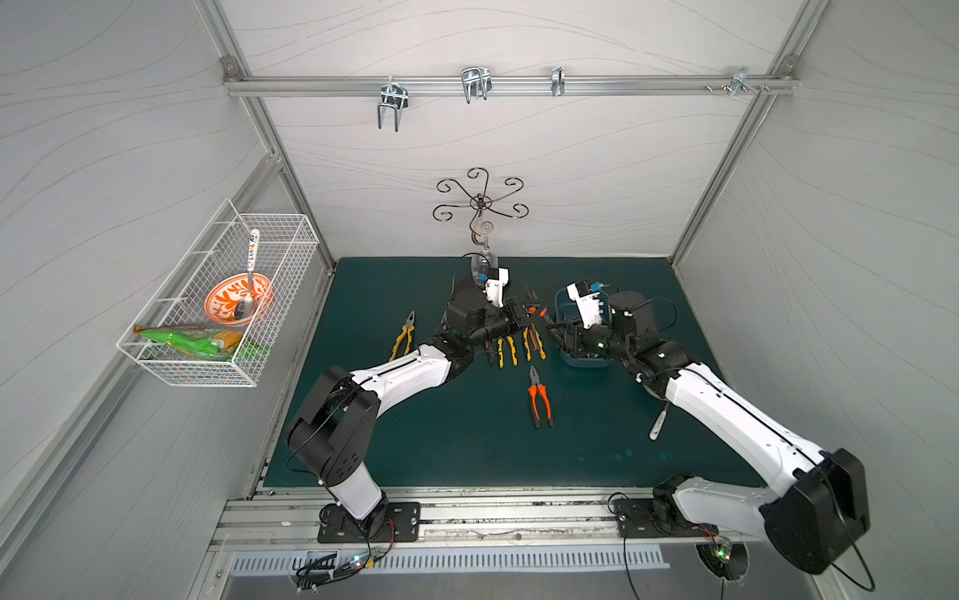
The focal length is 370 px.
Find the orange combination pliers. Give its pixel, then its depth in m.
(535, 387), 0.931 m
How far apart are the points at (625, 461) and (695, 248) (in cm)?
74.1
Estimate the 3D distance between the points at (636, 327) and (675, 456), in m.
0.446
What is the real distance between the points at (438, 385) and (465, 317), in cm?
12.6
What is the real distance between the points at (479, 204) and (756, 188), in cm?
70.0
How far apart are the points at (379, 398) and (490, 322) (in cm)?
28.4
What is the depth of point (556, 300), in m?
1.054
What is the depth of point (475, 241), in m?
1.008
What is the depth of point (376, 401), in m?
0.469
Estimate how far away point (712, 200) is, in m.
1.073
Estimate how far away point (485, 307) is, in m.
0.655
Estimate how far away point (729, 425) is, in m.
0.477
